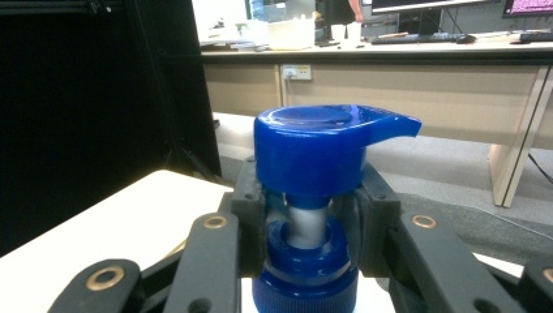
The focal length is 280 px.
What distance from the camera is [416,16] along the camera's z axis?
166.0cm

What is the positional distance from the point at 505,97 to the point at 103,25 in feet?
5.73

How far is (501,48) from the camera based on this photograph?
2.513ft

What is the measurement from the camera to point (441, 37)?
1465mm

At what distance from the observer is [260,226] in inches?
3.03

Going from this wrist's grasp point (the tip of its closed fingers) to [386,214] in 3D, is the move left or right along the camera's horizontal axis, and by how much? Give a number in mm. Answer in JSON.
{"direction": "right", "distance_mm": 21}

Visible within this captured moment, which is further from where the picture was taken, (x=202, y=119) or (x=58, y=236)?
(x=202, y=119)

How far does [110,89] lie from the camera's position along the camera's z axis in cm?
131.2

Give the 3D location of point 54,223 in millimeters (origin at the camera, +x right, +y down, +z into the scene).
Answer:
(-962, 292, 1219)

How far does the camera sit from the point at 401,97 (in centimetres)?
138.2

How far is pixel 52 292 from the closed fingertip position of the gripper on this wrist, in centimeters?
44.7

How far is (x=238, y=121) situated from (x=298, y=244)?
2.74 meters

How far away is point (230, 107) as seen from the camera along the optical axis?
2.07 m

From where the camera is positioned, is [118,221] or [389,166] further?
[389,166]

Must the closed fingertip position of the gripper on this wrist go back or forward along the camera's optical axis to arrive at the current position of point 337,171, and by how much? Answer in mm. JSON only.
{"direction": "back", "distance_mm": 38}

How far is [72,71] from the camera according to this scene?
1.18m

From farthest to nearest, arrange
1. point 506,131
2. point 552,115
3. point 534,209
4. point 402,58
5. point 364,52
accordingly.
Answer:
point 534,209 > point 506,131 > point 552,115 > point 364,52 > point 402,58

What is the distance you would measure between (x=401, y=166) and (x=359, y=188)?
190.4 centimetres

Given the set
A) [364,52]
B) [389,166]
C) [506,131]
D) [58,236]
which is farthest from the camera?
[389,166]

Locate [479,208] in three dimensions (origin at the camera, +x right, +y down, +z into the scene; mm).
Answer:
(1008, 257, 1397)

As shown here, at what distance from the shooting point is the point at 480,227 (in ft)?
4.20

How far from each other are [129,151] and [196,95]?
449 millimetres

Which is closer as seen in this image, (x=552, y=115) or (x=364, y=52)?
(x=364, y=52)

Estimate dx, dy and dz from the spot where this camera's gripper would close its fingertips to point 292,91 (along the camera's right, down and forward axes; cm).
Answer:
(9.0, -38.9, 157.4)

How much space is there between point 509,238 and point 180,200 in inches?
54.51

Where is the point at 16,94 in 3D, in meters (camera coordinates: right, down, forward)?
(-0.957, -0.228, 1.038)

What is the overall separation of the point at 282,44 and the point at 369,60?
758 mm
